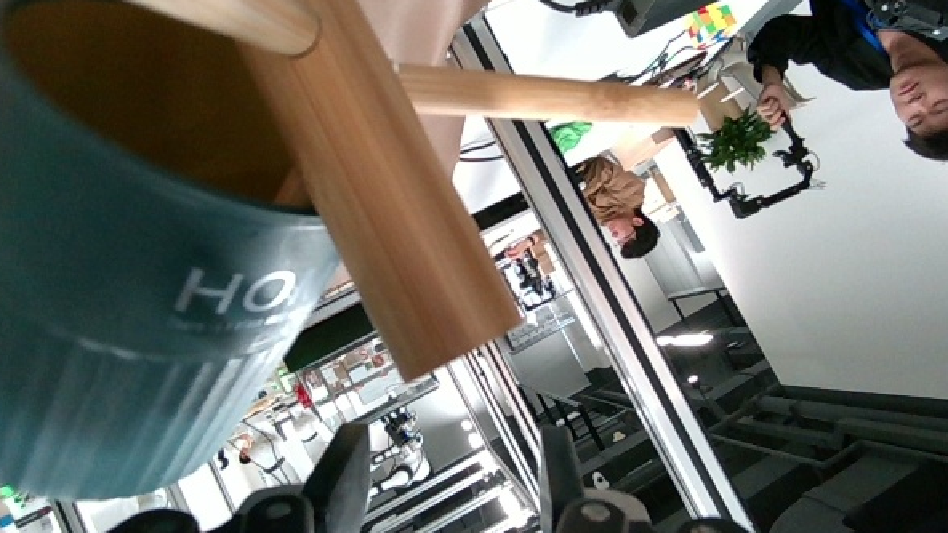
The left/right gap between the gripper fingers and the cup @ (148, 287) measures 47 mm left.
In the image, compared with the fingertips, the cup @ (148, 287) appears higher.
